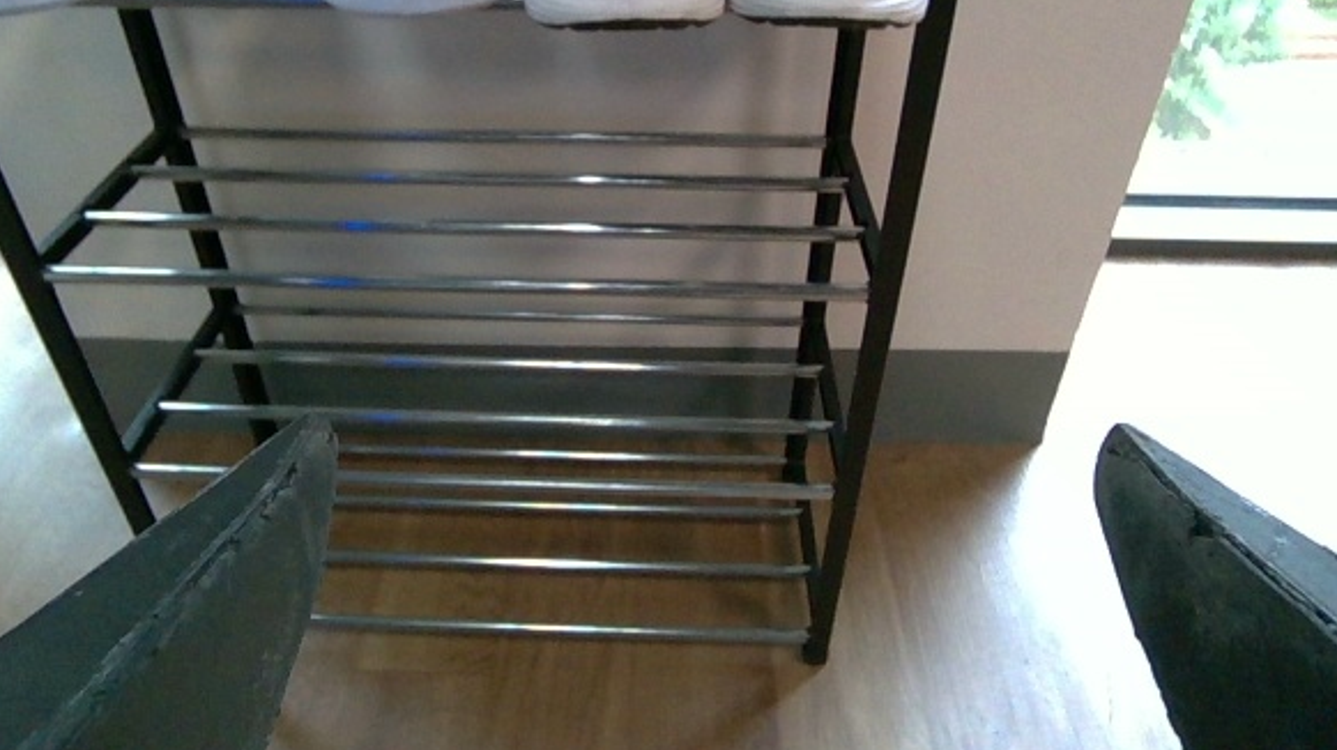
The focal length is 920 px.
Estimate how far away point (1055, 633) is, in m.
0.740
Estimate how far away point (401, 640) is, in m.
0.739
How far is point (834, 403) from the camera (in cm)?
67.8
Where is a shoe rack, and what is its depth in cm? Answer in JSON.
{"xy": [629, 518], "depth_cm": 82.8}
